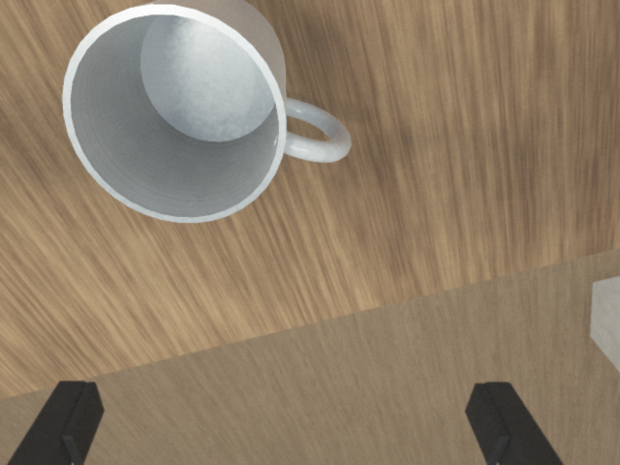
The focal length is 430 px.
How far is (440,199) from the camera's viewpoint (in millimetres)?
314

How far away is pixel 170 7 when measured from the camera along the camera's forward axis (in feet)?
0.49

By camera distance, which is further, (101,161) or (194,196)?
(194,196)

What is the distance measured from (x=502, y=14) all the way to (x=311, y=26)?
0.11 m

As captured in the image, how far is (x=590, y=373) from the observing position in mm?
1565

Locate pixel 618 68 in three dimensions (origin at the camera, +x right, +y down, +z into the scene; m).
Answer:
(0.185, -0.099, 0.273)

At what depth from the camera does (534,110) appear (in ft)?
0.93

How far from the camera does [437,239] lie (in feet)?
1.09

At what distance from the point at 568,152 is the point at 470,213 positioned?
72 mm

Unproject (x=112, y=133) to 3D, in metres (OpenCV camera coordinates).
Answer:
(-0.096, -0.048, 0.205)

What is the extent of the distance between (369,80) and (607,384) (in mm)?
1788

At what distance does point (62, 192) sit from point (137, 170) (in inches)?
4.87

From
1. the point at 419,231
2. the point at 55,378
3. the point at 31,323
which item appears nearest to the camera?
the point at 419,231

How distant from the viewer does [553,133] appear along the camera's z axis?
11.52 inches

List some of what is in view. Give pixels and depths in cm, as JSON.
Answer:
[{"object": "mug", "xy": [187, 108], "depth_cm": 26.6}]

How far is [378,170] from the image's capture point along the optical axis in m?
0.30

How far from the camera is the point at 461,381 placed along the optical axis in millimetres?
1560
